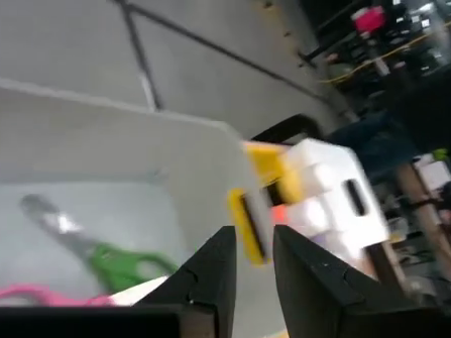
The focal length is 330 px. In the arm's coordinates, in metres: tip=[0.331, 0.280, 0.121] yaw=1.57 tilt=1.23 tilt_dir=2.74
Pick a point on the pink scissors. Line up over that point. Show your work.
Pink scissors: pixel (37, 293)
Going straight down, the gripper lands at: (73, 323)
Gap right in the picture: about -0.024 m
Gap up in the picture: about 0.008 m
Picture right, in the arm's axes = (cos(yaw), sin(yaw)) = (cos(1.57), sin(1.57)) = (0.001, 1.000)
Picture up, in the arm's axes = (-sin(yaw), cos(yaw)) = (-1.000, 0.001)
Move = gap right * picture right + gap up * picture up = -0.024 * (0.001, 1.000) + 0.008 * (-1.000, 0.001) = (-0.008, -0.024) m
Target = tip + move = (0.331, 0.280) + (-0.008, -0.024) = (0.323, 0.256) m
Length of the move = sqrt((-0.008)^2 + (-0.024)^2) = 0.025 m
Lined up before the move (within 0.02 m)? 0.025 >= 0.02, so no
